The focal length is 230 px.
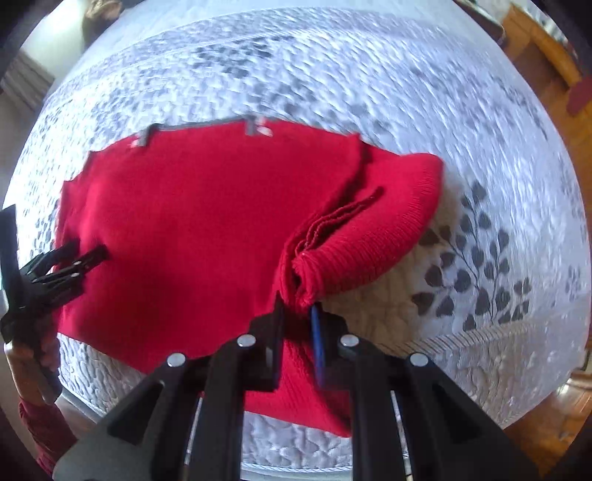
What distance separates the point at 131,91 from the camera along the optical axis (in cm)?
27.5

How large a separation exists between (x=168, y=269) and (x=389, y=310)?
0.19 meters

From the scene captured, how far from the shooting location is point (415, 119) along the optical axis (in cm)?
21.4

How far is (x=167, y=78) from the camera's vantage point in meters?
0.28

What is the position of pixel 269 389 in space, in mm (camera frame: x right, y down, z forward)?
(-8, 46, 61)

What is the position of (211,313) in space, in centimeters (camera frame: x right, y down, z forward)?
(-6.8, 5.6, 16.7)

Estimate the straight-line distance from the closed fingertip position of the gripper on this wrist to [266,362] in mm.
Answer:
64

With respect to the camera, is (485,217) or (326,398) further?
(485,217)

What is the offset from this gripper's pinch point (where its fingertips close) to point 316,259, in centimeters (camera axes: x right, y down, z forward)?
(0.9, -2.8, -1.0)

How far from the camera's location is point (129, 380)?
0.557 ft

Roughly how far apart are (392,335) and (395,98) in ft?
0.88

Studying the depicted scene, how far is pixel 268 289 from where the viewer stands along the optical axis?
0.563ft

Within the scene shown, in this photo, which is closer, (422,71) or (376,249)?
(376,249)

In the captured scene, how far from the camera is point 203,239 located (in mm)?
182

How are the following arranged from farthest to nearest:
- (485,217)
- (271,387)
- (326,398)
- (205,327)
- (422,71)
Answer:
(422,71), (485,217), (205,327), (326,398), (271,387)

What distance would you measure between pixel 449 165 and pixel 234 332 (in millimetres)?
268

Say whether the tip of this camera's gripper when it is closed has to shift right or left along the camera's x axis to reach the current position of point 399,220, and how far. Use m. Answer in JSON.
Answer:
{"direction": "right", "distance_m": 0.066}

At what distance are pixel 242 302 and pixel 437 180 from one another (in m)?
0.18

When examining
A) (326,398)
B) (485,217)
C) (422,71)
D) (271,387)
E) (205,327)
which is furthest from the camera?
(422,71)

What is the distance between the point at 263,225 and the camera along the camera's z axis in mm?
184

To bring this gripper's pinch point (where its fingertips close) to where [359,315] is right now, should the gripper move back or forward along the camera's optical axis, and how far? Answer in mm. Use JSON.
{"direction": "forward", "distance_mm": 49}

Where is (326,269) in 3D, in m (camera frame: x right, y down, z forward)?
(0.016, 0.013, 0.118)

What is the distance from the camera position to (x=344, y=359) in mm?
67

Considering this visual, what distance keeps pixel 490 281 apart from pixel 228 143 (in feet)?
1.05

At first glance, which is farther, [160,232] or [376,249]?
[160,232]

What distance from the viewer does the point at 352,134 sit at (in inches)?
8.44

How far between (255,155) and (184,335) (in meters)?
0.18
